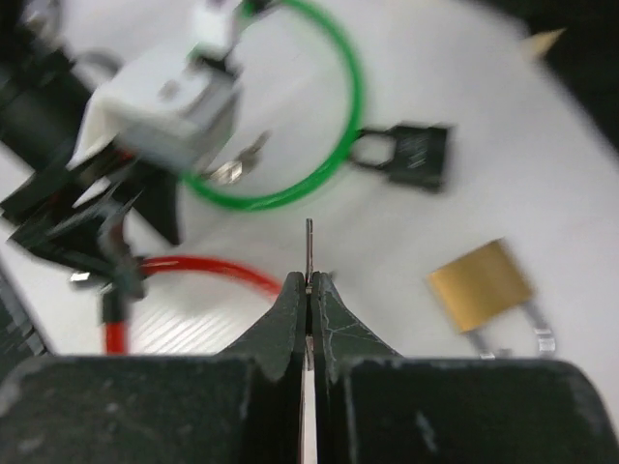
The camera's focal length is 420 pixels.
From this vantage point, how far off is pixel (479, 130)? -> 370 mm
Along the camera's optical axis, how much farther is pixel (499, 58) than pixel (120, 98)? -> 224 mm
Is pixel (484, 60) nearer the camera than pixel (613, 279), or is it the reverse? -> pixel (613, 279)
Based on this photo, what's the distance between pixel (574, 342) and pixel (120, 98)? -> 338 mm
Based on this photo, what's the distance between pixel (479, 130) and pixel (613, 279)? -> 162 mm
